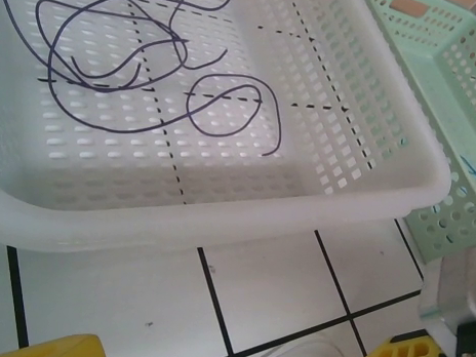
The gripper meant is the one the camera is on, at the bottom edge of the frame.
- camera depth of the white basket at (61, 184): 9.0 in
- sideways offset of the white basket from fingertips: Left: 5.4 in
